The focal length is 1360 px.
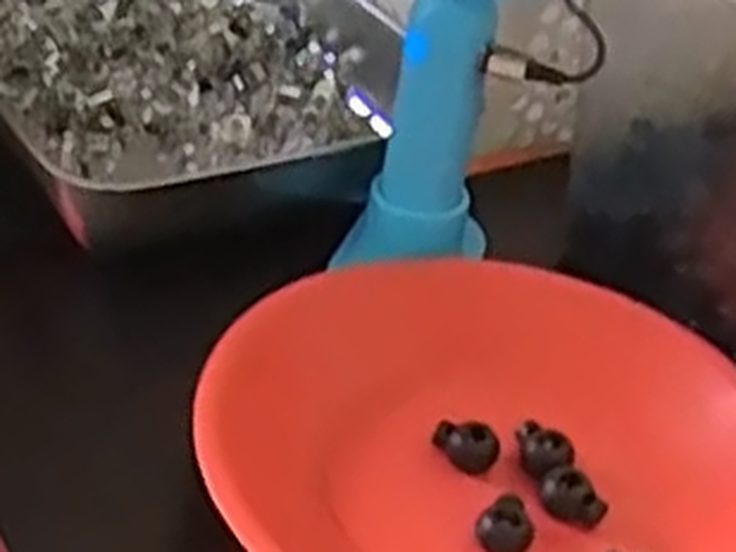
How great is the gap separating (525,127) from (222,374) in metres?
0.236

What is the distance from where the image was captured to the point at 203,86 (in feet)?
2.119

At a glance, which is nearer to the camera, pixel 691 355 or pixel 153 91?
pixel 691 355

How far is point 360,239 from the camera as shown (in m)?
0.559

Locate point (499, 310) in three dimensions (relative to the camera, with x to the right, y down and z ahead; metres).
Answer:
(0.045, 0.012, 0.483)

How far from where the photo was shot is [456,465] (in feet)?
1.524

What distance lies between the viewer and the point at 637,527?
0.449 metres

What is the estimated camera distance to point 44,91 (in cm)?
63.5

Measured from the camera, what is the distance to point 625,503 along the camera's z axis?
1.486 ft

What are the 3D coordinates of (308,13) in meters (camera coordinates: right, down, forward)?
(-0.030, -0.129, 0.684)

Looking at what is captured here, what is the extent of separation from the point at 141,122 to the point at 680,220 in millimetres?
241

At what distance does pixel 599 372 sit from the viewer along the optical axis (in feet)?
1.526

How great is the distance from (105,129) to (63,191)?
3.84 inches

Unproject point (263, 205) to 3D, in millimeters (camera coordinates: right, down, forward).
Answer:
(-45, -30, 586)

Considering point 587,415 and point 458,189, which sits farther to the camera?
point 458,189

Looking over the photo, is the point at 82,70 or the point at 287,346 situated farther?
the point at 82,70

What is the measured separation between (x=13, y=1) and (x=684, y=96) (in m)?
0.325

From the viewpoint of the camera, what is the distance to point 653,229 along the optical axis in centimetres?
54.2

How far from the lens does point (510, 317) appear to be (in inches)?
18.97

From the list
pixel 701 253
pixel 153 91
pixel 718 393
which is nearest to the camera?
pixel 718 393

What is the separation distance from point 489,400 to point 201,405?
101 mm

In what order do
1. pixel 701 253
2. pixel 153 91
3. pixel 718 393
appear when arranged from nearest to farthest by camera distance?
pixel 718 393 → pixel 701 253 → pixel 153 91

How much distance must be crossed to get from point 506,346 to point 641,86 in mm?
227
